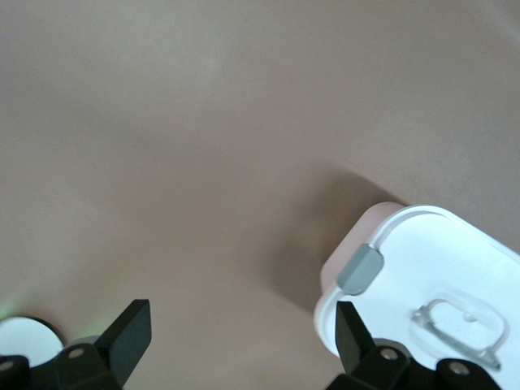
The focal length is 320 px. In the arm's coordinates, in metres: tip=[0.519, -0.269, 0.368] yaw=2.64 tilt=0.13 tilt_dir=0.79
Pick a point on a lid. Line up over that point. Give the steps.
Lid: pixel (443, 296)
Going straight down, the gripper lands at: (264, 188)
Gap right in the picture ≈ 0.231 m
Gap up in the picture ≈ -0.115 m
Picture right, in the arm's axes = (cos(yaw), sin(yaw)) = (cos(2.64), sin(2.64)) = (-0.877, 0.481)
Picture up, in the arm's axes = (-sin(yaw), cos(yaw)) = (-0.481, -0.877)
Move = gap right × picture right + gap up × picture up = 0.231 × (-0.877, 0.481) + (-0.115) × (-0.481, -0.877) = (-0.147, 0.212) m
Target = tip + move = (0.519, -0.269) + (-0.147, 0.212) = (0.372, -0.057) m
Distance to move = √((-0.147)² + 0.212²) = 0.258 m
Already lined up (within 0.02 m)? 0.258 ≥ 0.02, so no
